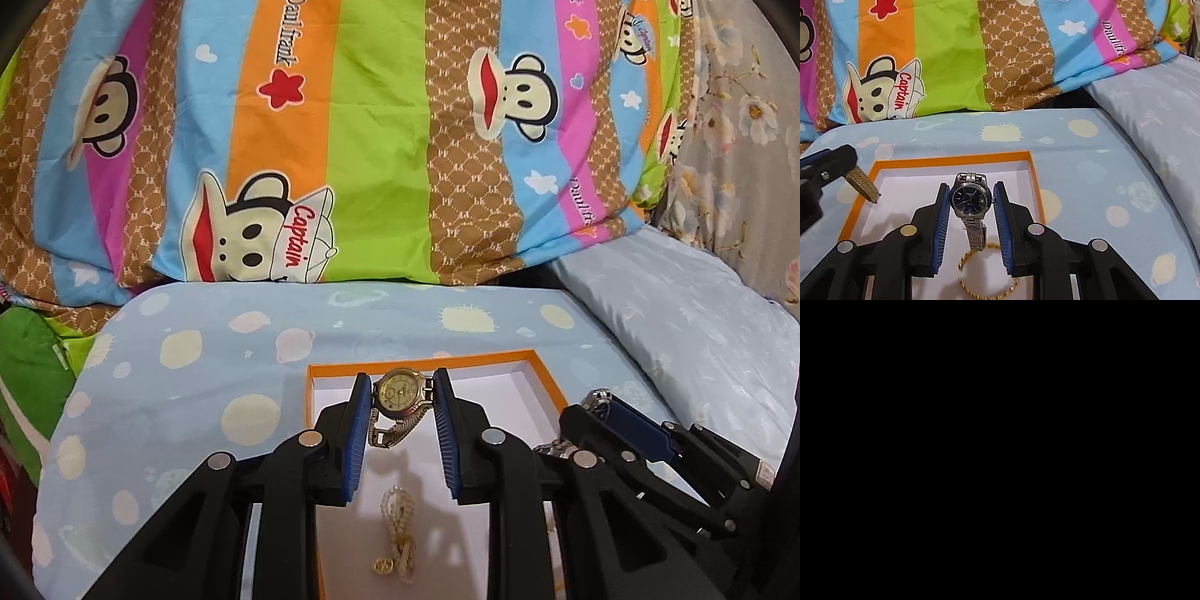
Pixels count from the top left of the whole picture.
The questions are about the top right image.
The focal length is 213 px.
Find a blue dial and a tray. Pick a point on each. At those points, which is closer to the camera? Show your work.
Blue dial: at (970, 198), depth ≈ 11.1 cm
Tray: at (950, 162), depth ≈ 26.4 cm
Compare the depths: 11.1 < 26.4
Answer: blue dial
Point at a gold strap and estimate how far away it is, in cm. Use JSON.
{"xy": [863, 186], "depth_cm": 15.2}
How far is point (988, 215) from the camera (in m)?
0.22
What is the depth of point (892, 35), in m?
0.41
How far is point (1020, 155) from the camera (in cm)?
25.1
